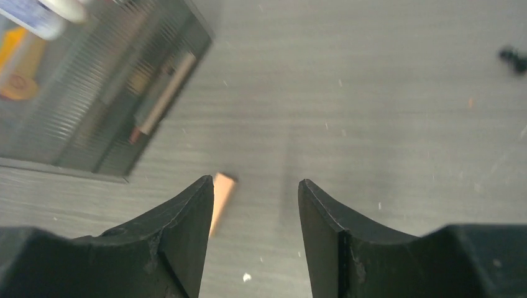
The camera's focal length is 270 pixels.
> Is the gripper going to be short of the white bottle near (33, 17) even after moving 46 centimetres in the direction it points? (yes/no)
no
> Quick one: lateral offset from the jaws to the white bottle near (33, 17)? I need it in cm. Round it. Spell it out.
left by twenty-five centimetres
